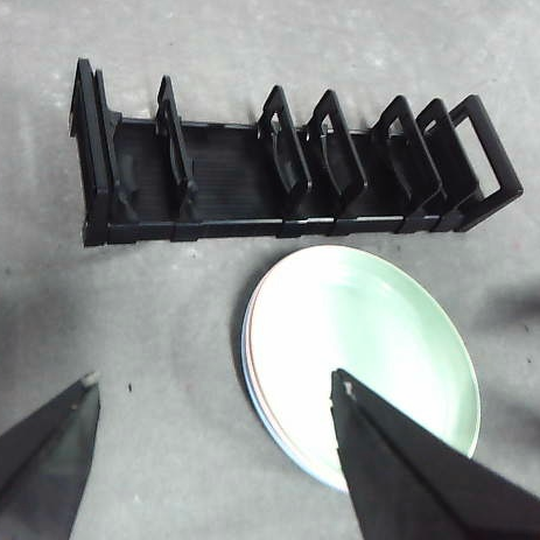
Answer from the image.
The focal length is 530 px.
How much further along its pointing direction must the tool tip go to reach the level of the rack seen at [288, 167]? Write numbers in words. thirty-six centimetres
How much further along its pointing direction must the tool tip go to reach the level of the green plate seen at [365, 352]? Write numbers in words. thirty centimetres
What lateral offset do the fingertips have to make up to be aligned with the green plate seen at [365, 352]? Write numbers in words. thirteen centimetres right
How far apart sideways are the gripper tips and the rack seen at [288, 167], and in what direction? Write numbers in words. six centimetres right
